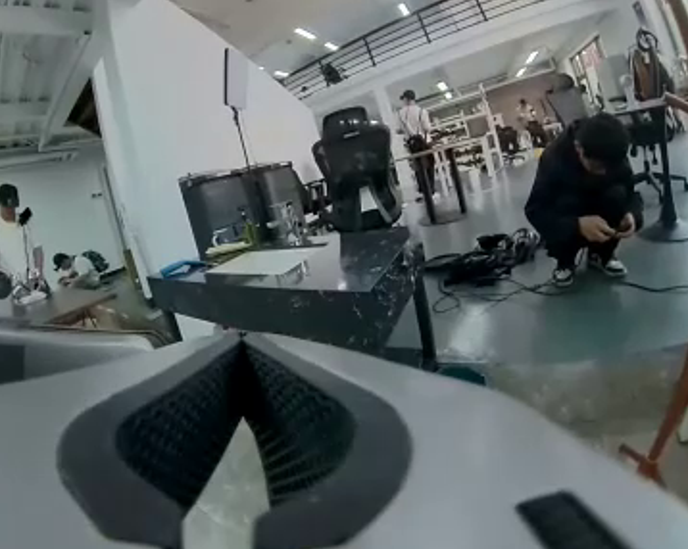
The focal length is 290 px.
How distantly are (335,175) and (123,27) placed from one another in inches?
71.78

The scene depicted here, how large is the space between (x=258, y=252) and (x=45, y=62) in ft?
9.876

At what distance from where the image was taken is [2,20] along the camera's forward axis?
0.519 meters

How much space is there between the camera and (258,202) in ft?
8.005

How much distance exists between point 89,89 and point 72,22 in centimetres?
128.6

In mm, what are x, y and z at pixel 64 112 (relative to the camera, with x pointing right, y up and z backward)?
(-3195, 1779, -1969)

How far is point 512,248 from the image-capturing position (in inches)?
77.60

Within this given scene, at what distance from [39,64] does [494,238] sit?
4289mm

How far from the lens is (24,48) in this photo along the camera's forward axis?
954 mm

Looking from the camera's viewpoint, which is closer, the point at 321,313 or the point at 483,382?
the point at 321,313

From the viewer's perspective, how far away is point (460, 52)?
4801 mm

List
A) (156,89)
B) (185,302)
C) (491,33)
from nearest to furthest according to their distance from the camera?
(185,302) < (156,89) < (491,33)

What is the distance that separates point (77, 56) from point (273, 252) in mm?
2512

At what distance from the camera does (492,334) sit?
51.58 inches

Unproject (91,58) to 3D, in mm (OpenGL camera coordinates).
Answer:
(-2104, 1822, -1394)

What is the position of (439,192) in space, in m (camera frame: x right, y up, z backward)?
(1.486, 1.172, -4.471)

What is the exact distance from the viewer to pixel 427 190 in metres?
3.325

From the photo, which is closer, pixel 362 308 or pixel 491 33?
pixel 362 308

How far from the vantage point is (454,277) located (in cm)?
187.9

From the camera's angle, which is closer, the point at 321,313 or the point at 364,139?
the point at 321,313

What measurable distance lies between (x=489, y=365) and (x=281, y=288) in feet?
2.906

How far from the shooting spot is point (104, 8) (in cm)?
94.4

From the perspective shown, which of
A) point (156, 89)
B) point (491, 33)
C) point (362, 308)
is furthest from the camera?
point (491, 33)
